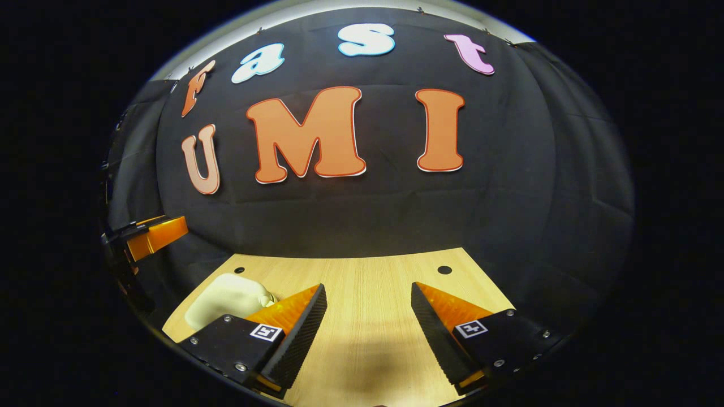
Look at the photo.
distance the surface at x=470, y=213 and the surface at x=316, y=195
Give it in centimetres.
56.4
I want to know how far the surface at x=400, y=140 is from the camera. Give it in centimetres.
46.9
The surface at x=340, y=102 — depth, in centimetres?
40.6
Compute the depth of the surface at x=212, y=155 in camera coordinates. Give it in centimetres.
44.8
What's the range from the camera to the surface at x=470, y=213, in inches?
23.8
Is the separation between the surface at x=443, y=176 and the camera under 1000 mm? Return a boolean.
True
